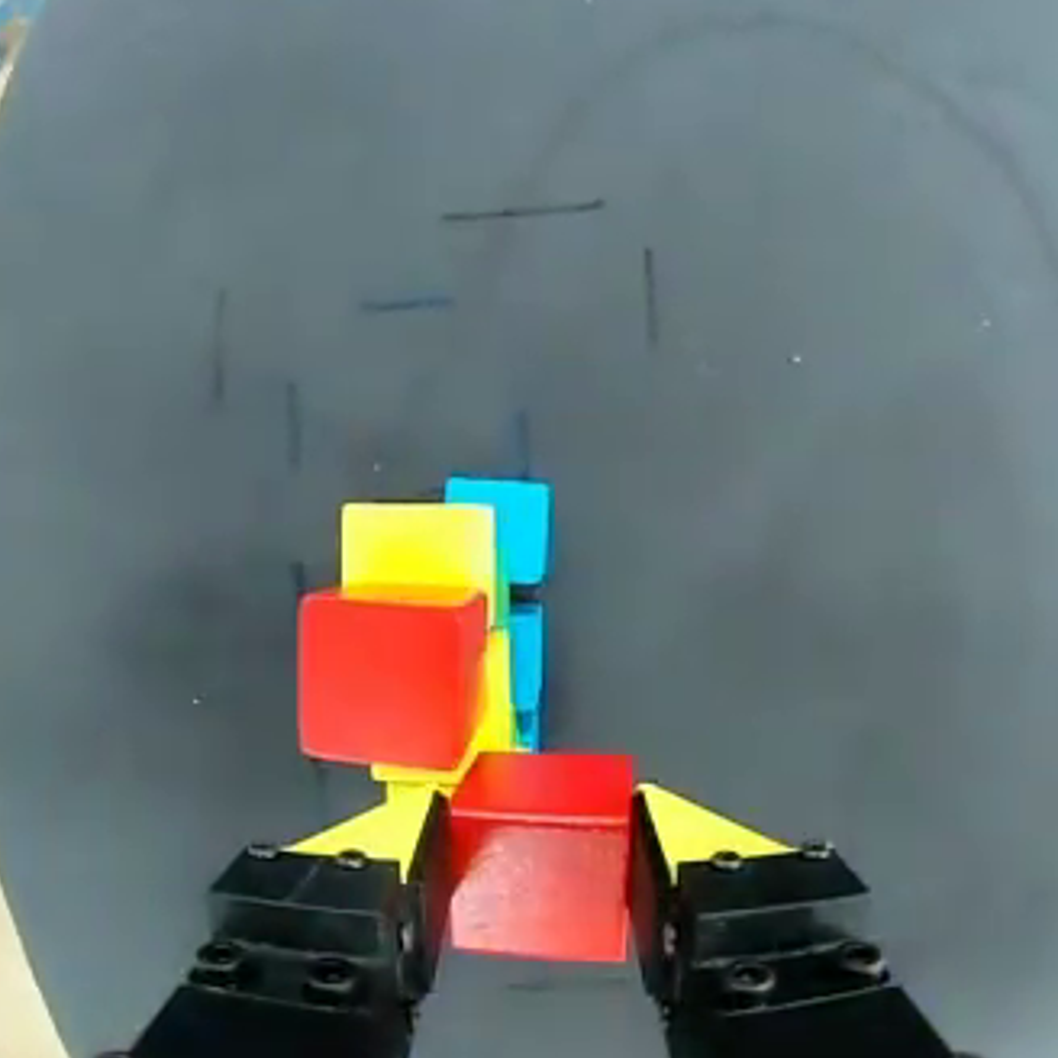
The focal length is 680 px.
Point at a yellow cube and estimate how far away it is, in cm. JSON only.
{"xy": [398, 546], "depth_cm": 14.4}
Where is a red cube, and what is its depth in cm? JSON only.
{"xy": [385, 669], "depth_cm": 11.4}
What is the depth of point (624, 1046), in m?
0.236
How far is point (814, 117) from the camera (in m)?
0.220
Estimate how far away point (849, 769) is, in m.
0.227
